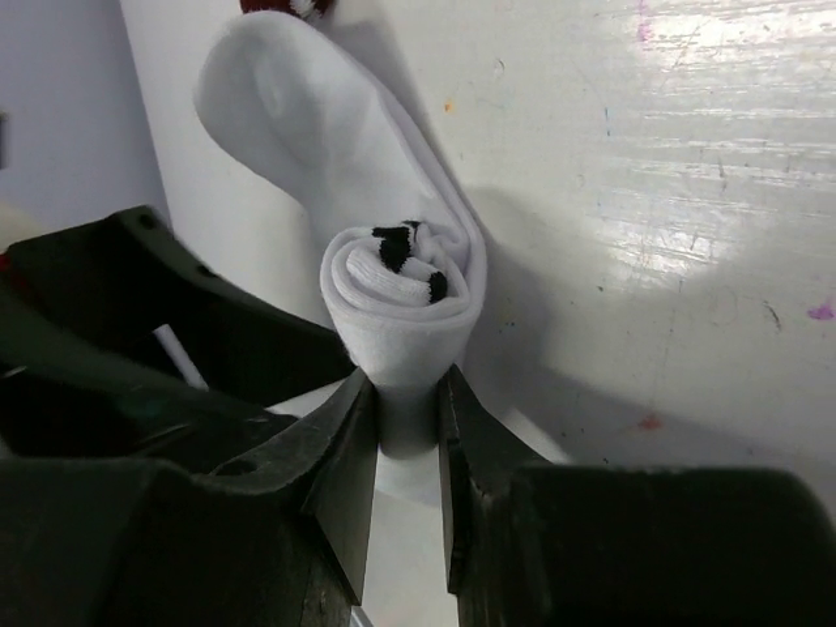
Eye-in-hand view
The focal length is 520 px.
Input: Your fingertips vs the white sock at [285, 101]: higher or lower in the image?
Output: lower
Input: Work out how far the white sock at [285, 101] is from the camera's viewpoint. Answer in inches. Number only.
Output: 6.4
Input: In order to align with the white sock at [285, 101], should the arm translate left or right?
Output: left
